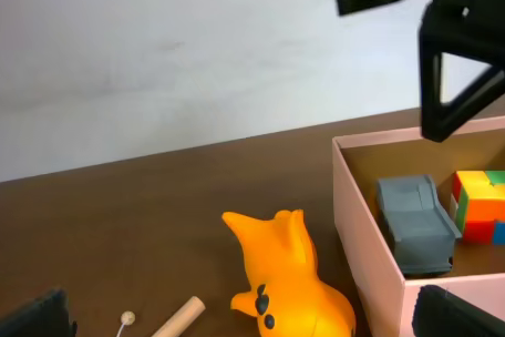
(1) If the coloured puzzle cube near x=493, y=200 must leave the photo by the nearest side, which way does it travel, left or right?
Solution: Right
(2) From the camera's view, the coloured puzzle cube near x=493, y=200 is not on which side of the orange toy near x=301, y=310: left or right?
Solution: Left
